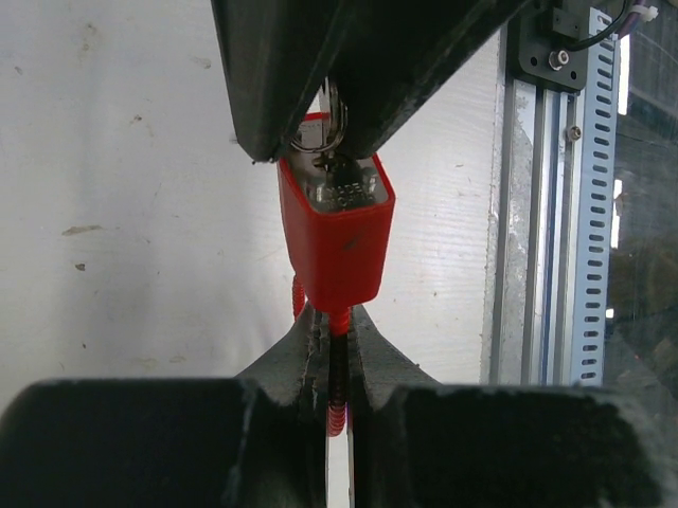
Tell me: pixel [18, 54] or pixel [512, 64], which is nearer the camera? pixel [18, 54]
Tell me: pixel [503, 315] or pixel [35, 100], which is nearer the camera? pixel [35, 100]
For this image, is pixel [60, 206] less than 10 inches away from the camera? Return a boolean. true
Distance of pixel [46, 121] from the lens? around 7.0 inches
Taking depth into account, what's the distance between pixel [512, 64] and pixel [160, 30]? around 8.8 inches
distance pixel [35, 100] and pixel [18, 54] around 0.7 inches
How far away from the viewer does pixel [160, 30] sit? around 7.7 inches
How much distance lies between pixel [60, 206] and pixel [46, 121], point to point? around 1.5 inches
